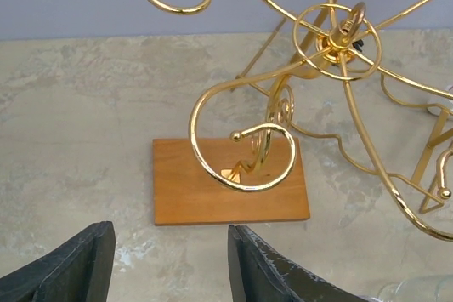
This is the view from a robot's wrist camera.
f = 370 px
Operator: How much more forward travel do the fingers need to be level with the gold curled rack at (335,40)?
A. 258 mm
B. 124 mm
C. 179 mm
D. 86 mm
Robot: B
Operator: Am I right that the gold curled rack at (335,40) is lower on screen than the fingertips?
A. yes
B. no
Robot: B
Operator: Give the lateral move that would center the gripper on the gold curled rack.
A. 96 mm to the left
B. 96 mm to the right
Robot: B
